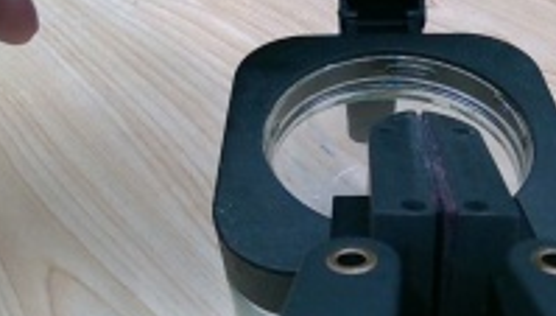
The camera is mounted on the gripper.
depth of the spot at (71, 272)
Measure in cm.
Roughly 21.1 cm.
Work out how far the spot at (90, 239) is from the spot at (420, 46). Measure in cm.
Roughly 13.6 cm.
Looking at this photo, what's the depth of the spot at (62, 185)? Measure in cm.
Roughly 24.1 cm.
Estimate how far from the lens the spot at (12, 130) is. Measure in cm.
Roughly 26.8 cm.
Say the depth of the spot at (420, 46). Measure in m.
Roughly 0.145 m.
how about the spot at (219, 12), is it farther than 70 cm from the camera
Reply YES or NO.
NO.
